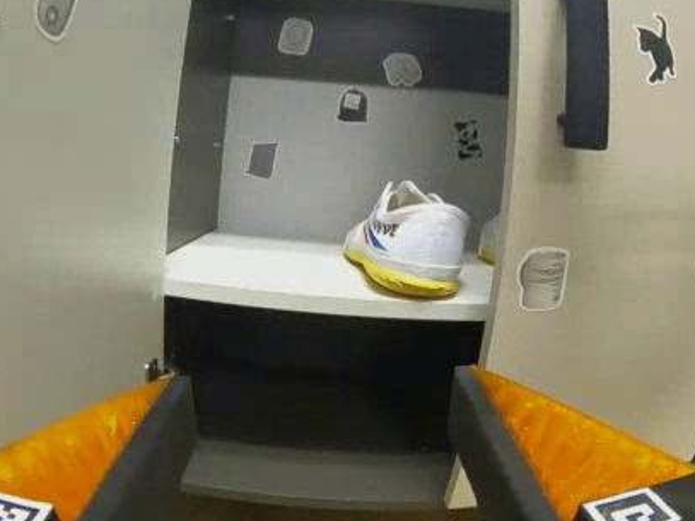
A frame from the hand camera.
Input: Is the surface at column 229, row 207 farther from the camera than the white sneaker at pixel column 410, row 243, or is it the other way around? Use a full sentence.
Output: Of the pair the surface at column 229, row 207 and the white sneaker at pixel column 410, row 243, the one farther out is the surface at column 229, row 207.
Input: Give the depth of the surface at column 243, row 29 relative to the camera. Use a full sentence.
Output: The depth of the surface at column 243, row 29 is 602 mm.
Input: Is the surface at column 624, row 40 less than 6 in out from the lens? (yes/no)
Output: No
